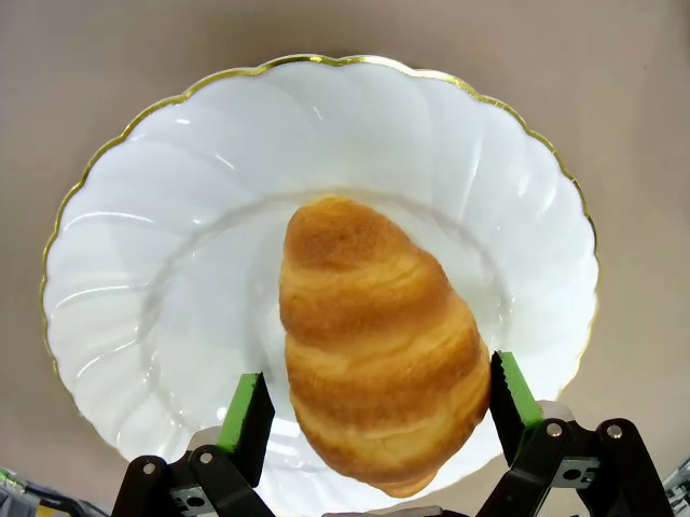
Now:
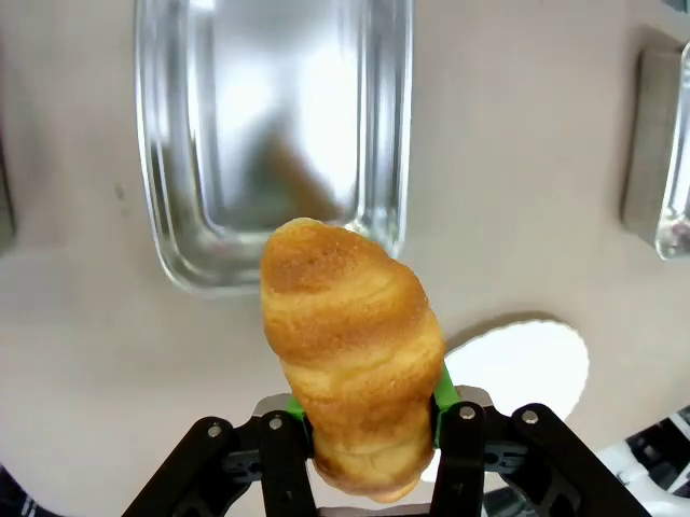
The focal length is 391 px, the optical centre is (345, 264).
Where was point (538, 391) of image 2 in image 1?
hidden
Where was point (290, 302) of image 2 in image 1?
moved
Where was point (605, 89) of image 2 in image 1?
out of view
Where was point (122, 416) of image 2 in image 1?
out of view
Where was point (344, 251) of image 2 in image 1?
moved
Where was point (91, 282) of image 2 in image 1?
out of view
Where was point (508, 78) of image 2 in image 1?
out of view
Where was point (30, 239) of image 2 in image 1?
out of view
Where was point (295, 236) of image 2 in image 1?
moved
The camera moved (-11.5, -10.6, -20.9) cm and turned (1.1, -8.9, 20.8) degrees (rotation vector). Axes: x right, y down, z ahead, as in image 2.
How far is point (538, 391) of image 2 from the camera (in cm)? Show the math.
Same point in image 1: hidden, so can't triangulate
Depth ≈ 35.2 cm
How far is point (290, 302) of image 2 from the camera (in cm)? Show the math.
Same point in image 1: it moved, so can't triangulate
Depth ≈ 10.3 cm
